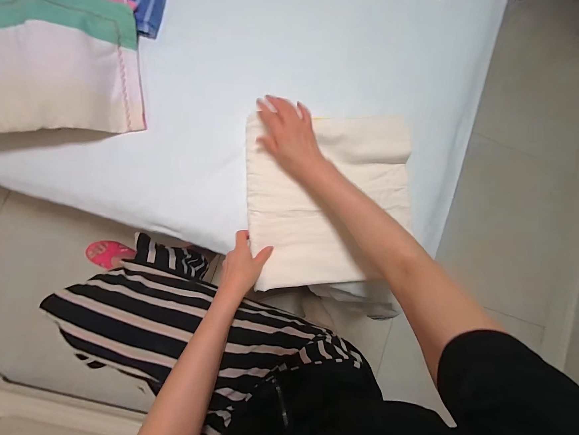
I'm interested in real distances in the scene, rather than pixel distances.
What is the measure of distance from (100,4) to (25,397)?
1164 millimetres

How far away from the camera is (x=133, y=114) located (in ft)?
1.643

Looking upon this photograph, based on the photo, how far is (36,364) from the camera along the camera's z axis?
0.887 metres

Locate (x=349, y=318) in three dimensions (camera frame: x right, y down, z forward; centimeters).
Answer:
(24.9, 41.7, 102.3)

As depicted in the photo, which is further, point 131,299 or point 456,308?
point 131,299

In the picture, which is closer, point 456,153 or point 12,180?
point 12,180

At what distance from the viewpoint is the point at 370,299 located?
58.1 centimetres

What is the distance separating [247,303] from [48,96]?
507mm

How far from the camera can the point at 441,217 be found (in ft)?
1.954

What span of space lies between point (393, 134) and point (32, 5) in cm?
67.5

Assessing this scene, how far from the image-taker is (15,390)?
32.18 inches

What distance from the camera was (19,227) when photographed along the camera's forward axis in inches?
36.93

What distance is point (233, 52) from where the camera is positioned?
587 millimetres

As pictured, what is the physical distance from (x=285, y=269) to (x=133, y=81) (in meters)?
0.489

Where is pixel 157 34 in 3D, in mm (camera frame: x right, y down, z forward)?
(-275, -379, 515)

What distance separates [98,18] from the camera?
46.0 cm

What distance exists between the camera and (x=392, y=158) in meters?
0.527

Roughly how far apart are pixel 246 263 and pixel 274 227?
0.310 ft

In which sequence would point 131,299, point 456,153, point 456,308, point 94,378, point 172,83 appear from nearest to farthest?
point 456,308, point 131,299, point 172,83, point 456,153, point 94,378

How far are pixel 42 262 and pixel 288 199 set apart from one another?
3.554 feet

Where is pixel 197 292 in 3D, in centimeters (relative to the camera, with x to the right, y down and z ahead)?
(-17.5, 14.4, 47.3)

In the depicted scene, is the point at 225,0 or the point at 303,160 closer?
the point at 303,160

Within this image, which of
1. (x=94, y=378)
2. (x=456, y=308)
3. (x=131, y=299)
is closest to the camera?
(x=456, y=308)
